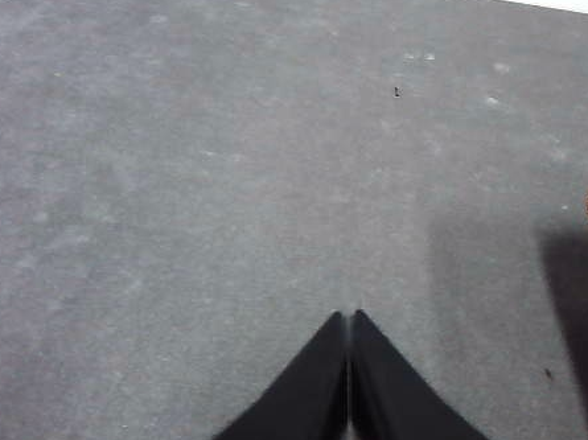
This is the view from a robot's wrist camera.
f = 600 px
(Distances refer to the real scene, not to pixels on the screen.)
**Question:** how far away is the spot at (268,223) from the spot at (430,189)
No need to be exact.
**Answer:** Approx. 108mm.

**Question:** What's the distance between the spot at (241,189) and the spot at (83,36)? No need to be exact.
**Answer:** Approx. 231mm.

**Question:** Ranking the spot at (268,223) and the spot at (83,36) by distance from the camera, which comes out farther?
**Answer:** The spot at (83,36).

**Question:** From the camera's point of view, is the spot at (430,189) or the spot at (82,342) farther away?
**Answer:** The spot at (430,189).

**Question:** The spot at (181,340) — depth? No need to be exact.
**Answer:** Approx. 267mm.

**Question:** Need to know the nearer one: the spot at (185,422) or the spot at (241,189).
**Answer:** The spot at (185,422).

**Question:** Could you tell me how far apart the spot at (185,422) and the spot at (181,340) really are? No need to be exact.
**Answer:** Approx. 39mm.

